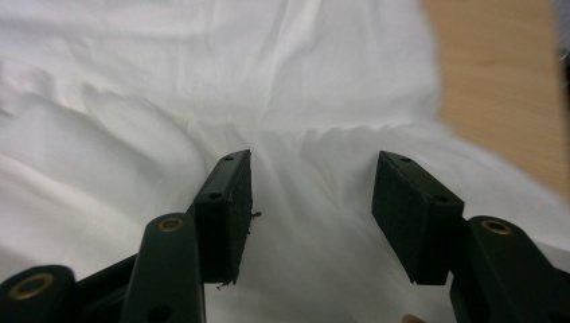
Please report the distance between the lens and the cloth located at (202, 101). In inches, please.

6.7 in

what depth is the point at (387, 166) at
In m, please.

0.103 m

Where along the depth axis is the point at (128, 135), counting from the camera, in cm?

15.6 cm

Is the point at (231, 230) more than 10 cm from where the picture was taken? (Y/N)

N

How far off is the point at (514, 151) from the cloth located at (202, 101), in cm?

17.9 cm

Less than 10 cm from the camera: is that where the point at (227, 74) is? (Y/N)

N

